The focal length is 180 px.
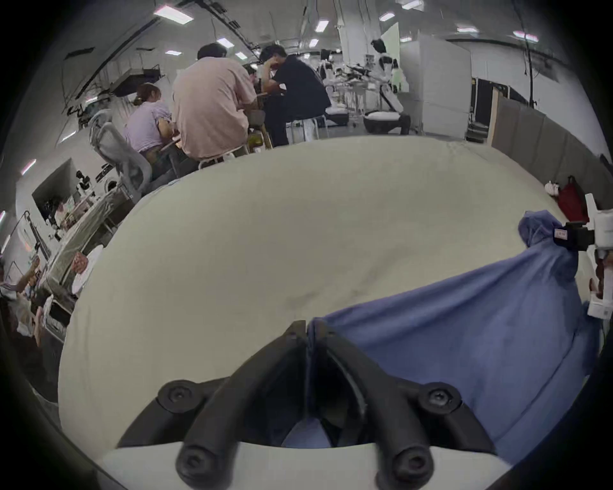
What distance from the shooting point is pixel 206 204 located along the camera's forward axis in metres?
0.425

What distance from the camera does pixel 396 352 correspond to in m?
0.148

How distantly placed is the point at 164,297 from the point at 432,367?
38.1cm

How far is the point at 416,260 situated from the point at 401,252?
0.082 ft

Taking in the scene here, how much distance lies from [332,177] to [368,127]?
2637mm

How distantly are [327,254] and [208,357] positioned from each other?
210 millimetres

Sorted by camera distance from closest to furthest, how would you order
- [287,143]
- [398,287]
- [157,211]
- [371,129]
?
1. [398,287]
2. [157,211]
3. [287,143]
4. [371,129]

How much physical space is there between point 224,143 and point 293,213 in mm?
874

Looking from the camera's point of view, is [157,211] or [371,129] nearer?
[157,211]

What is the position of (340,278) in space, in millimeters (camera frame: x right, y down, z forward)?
(43, 42, 226)

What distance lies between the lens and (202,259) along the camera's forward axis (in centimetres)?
28.4

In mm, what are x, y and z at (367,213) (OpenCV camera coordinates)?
(107, -57, 307)

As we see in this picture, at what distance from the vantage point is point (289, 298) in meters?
0.216

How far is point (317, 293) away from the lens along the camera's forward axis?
0.216m

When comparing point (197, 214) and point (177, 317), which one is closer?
point (177, 317)

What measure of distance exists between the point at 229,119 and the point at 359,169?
820 mm

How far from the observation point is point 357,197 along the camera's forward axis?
34.5 cm

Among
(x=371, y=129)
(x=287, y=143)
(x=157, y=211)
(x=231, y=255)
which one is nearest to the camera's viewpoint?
(x=231, y=255)

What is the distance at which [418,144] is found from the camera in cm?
57.9

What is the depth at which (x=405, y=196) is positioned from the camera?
332 mm

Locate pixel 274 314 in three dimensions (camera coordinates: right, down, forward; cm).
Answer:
(-3.9, 8.1, 20.3)

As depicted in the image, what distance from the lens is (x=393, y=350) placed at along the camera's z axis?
14.9cm

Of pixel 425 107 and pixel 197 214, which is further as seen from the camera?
pixel 425 107
